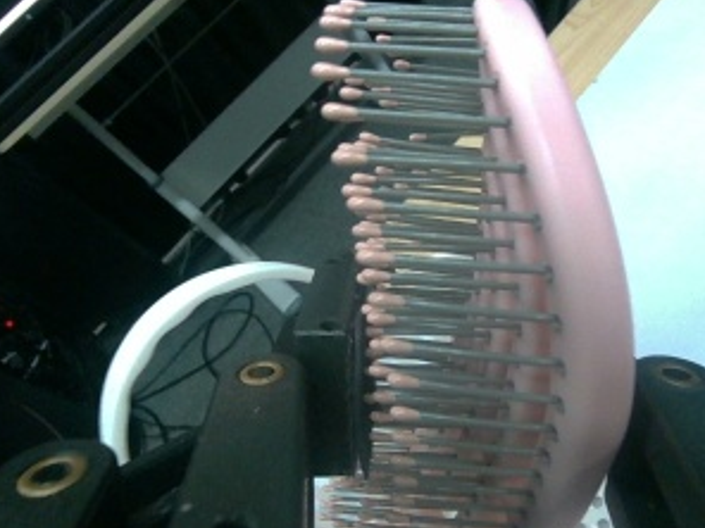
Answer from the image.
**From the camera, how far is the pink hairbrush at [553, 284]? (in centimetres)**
6.2 centimetres

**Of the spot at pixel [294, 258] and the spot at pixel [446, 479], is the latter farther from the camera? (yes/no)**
no

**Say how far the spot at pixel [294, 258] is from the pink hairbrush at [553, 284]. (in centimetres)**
156.6 centimetres

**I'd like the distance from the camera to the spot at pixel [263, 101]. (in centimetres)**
159.4 centimetres

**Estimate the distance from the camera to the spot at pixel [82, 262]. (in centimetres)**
158.3 centimetres

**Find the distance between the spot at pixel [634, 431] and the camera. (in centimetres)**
6.7 centimetres

